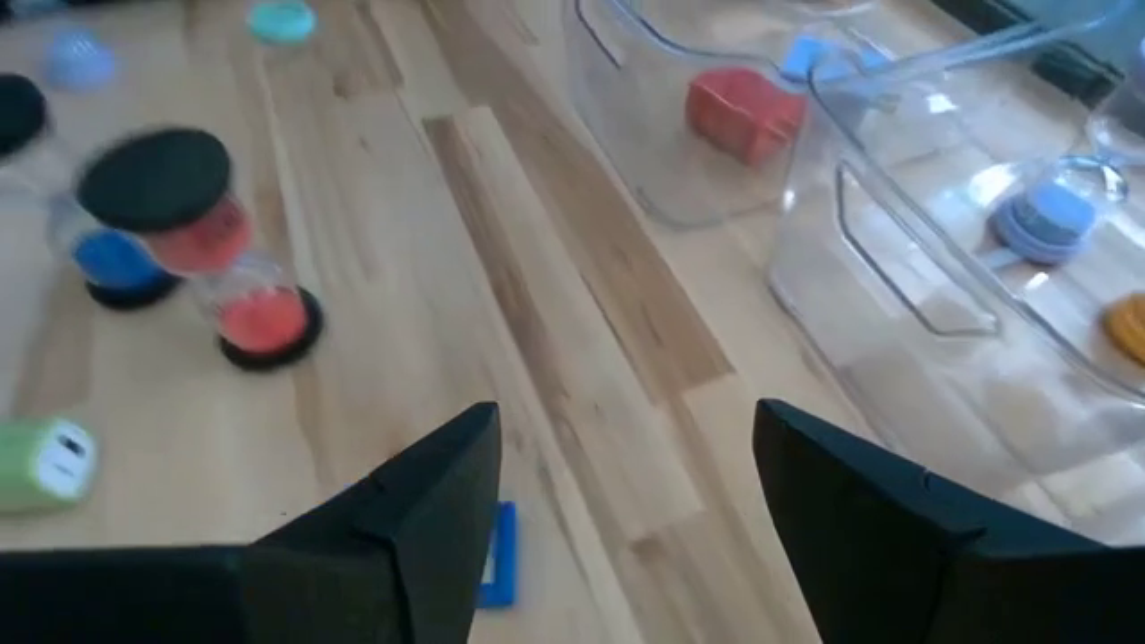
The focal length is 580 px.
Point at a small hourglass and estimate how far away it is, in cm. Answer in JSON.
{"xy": [156, 179], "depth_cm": 18.9}
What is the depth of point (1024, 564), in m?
0.050
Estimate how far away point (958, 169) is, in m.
0.342
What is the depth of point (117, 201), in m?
0.183
